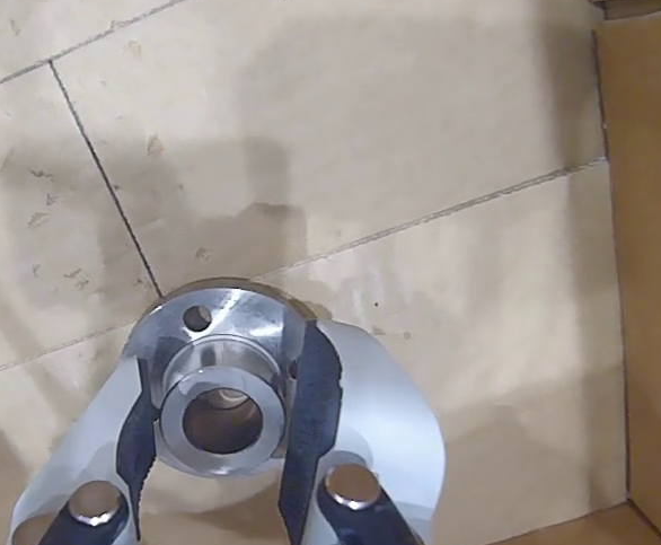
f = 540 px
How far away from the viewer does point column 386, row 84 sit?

About 12.7 centimeters

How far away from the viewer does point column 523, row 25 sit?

About 12.9 centimeters

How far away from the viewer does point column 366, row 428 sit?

About 9.9 centimeters

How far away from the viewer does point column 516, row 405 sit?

About 16.0 centimeters

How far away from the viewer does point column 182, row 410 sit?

About 11.6 centimeters

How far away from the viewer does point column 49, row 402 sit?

About 13.4 centimeters

